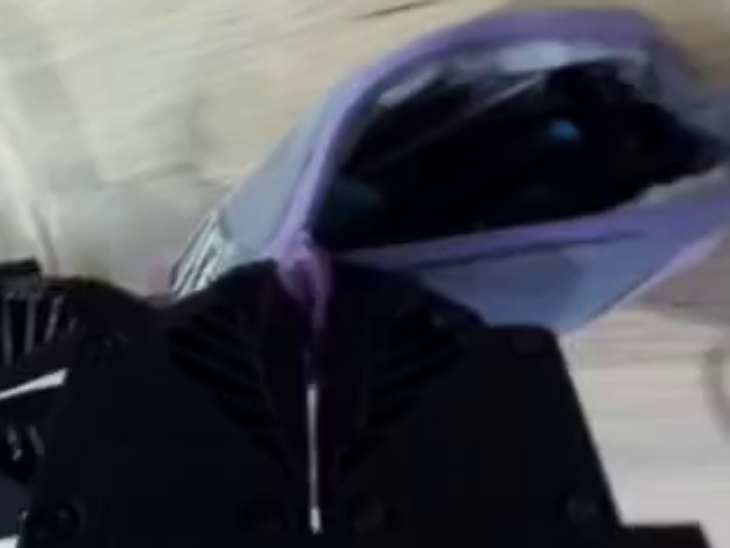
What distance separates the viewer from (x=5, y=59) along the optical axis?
15.45 inches

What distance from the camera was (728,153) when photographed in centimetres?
23.9

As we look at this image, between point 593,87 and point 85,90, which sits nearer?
point 593,87

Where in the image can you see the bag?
(614, 261)

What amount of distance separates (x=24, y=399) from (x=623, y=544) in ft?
0.764

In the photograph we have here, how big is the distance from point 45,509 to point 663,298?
23.1 centimetres

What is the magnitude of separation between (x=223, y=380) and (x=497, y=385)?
4.4 centimetres

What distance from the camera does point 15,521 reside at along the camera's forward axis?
273 millimetres

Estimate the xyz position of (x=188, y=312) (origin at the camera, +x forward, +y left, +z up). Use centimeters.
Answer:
(15.3, 3.2, -0.7)

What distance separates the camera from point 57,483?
114 millimetres

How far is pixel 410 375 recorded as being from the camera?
0.139 meters

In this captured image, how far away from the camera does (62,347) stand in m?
0.279

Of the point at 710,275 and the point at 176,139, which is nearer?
the point at 710,275

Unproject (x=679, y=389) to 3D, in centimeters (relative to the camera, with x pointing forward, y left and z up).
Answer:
(30.1, -10.6, -3.9)

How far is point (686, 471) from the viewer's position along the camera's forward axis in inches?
12.18

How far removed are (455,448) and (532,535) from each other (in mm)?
20

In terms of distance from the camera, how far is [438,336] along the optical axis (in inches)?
5.80

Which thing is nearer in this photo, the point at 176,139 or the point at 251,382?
the point at 251,382
